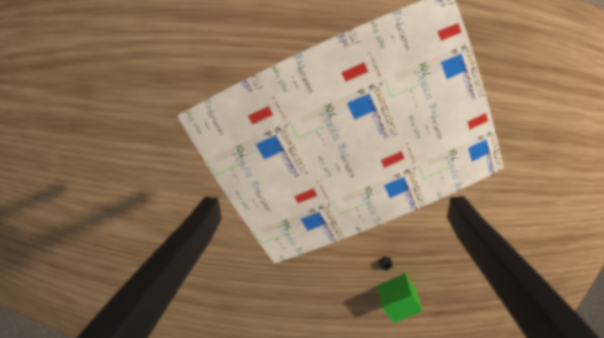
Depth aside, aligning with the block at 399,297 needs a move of 0.079 meters right and 0.234 meters down.
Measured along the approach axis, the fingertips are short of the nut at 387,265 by 0.187 meters.
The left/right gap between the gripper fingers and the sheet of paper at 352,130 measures 0.019 meters right.
